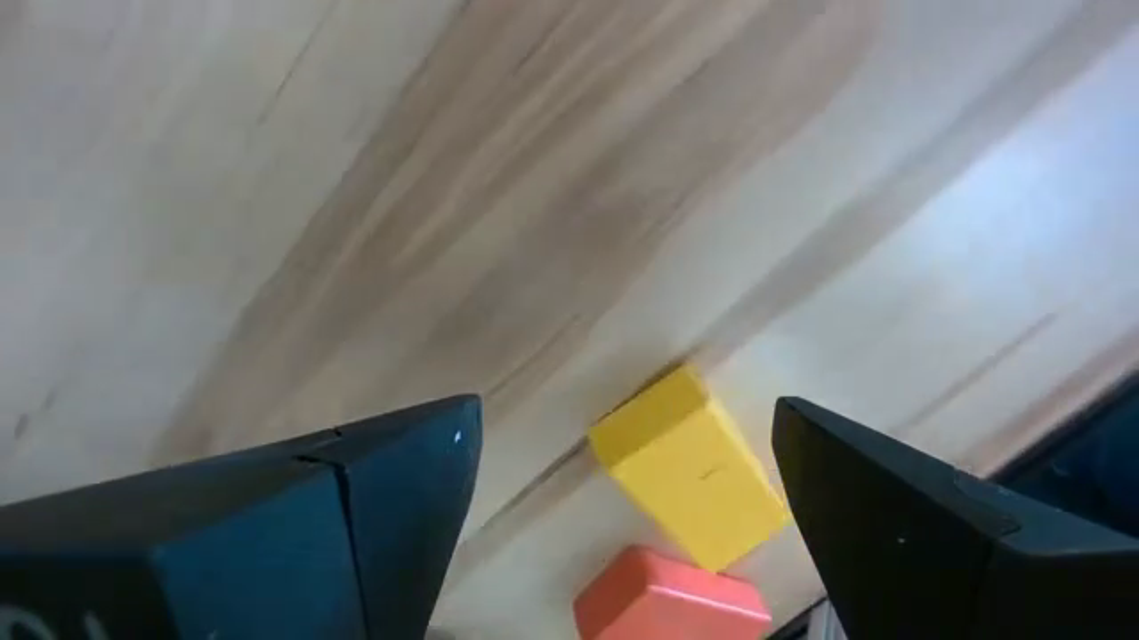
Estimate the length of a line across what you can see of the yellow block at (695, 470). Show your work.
Physical size ≈ 3.1 cm
Edges: (642, 509), (742, 437)
Apparent size = √((742 − 642)² + (509 − 437)²) = 123 px
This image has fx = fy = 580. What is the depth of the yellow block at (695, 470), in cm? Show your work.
Depth = focal length × physical size ÷ apparent size = 580 × 3.1 ÷ 123 = 14.6 cm
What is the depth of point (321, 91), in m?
0.093
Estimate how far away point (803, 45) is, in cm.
11.0
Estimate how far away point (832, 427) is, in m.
0.089
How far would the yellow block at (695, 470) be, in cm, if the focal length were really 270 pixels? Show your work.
Depth = focal length × physical size ÷ apparent size = 270 × 3.1 ÷ 123 = 6.8 cm
